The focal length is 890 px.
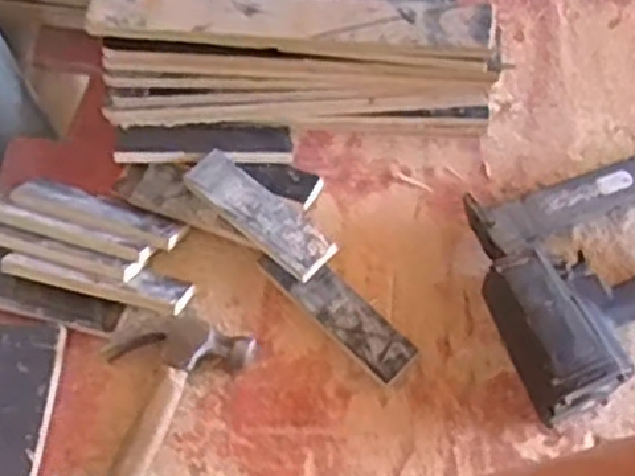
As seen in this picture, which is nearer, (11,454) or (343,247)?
(11,454)

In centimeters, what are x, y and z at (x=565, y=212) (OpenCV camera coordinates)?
(24.5, -2.6, 86.0)

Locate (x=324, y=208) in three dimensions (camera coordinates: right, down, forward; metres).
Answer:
(0.008, -0.031, 0.925)

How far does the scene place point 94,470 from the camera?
0.82 m

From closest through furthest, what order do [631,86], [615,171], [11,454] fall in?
1. [11,454]
2. [615,171]
3. [631,86]

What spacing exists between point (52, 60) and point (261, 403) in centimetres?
48.7

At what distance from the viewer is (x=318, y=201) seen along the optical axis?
0.93 m

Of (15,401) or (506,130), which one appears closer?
(15,401)

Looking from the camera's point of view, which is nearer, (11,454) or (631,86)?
(11,454)

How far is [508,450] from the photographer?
803 mm

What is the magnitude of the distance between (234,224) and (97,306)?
0.495 feet

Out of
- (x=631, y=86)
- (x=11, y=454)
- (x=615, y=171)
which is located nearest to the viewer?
(x=11, y=454)

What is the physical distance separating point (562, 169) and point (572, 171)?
0.01 m

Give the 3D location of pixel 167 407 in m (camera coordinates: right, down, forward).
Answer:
(-0.138, 0.157, 0.836)

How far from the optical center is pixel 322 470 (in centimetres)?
80.4

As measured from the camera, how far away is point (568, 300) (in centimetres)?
78.9

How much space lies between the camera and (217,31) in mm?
863

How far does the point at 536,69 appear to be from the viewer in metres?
1.00

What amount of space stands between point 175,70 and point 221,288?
0.22 meters

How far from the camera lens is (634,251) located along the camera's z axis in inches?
35.04

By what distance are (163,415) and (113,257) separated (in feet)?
0.52

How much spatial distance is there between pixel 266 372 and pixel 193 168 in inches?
8.39

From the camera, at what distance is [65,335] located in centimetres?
86.1
